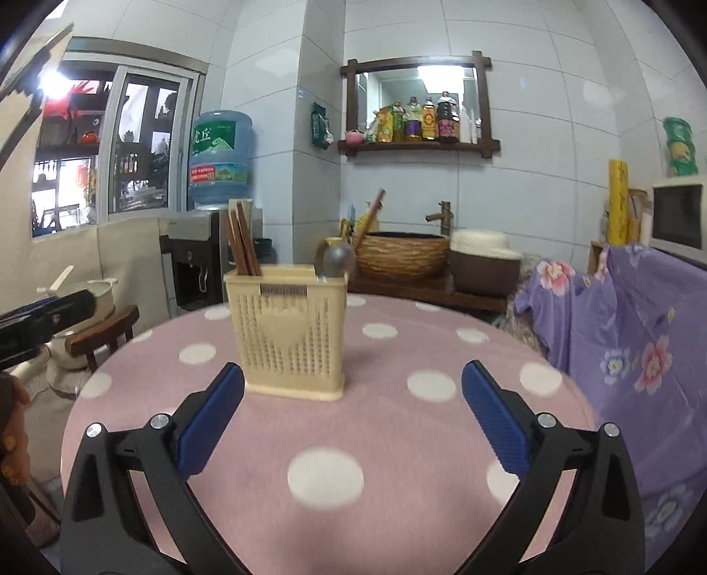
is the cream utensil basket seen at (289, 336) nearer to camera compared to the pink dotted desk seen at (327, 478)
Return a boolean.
False
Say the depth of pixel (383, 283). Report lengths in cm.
89.2 centimeters, roughly.
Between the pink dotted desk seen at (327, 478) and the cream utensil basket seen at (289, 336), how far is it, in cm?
Looks like 16.2 centimeters.
